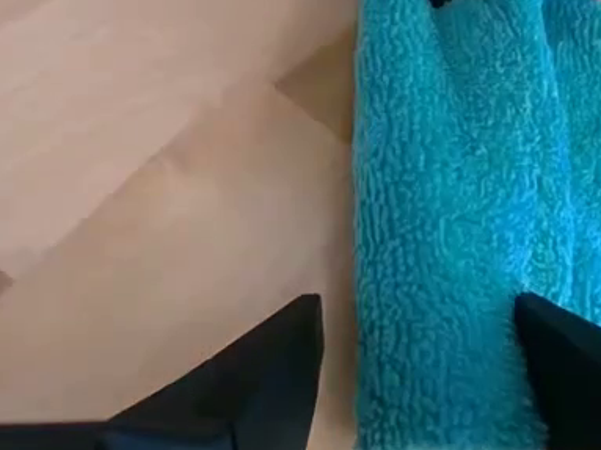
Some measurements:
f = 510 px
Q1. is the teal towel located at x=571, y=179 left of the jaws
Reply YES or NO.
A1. NO

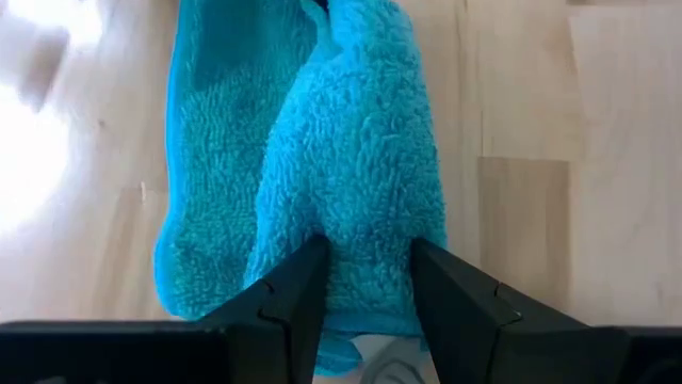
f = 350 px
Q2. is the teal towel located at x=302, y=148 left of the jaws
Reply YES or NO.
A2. YES

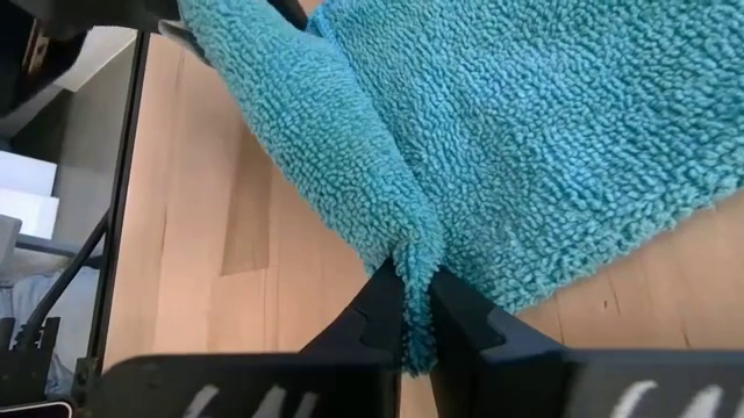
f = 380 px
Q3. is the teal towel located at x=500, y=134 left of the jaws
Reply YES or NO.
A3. NO

